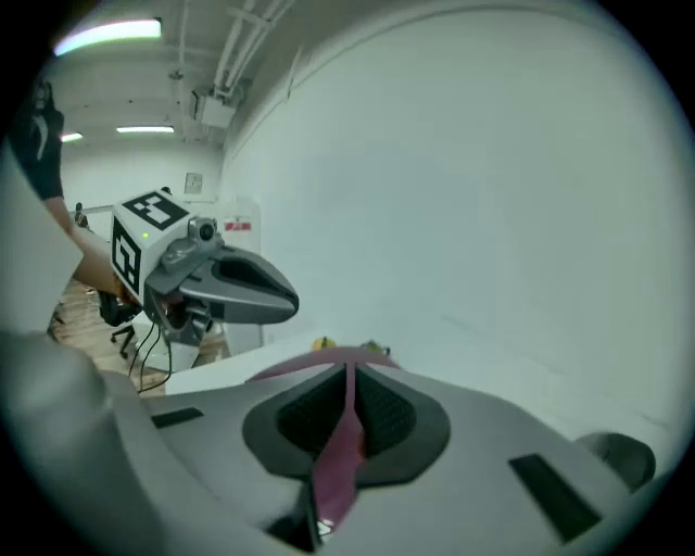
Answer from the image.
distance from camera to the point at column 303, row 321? 0.80 metres
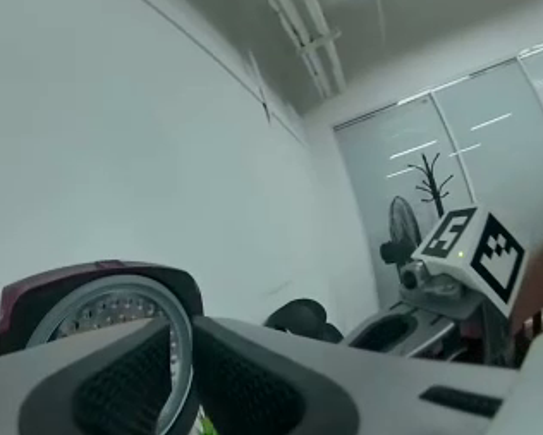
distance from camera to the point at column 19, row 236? 0.25 metres
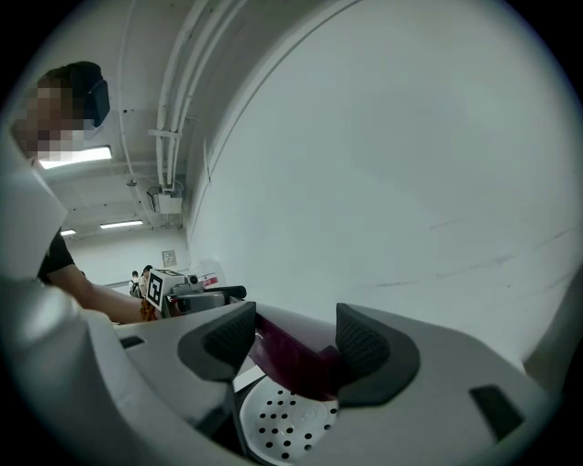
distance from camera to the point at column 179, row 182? 2.39 metres
